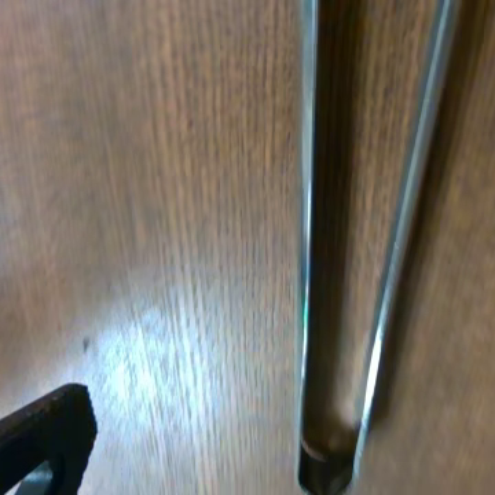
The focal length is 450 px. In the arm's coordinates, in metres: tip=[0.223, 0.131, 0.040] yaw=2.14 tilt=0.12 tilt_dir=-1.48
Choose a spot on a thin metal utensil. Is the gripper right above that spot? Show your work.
Thin metal utensil: at (325, 473)
Going straight down, the gripper lands at: (324, 293)
Gap right in the image ~ 0.002 m
Gap up in the image ~ -0.081 m
Image right, in the arm's axes = (cos(yaw), sin(yaw)) = (cos(2.14), sin(2.14)) = (-0.539, 0.842)
Image up, in the arm's axes = (-sin(yaw), cos(yaw)) = (-0.842, -0.539)
Move = gap right * image right + gap up * image up = 0.002 * (-0.539, 0.842) + (-0.081) * (-0.842, -0.539) = (0.067, 0.045) m
Target = tip + move = (0.223, 0.131) + (0.067, 0.045) = (0.290, 0.176) m
Distance to move = sqrt(0.067**2 + 0.045**2) = 0.081 m
Lined up (within 0.02 m)? 0.081 >= 0.02, so no
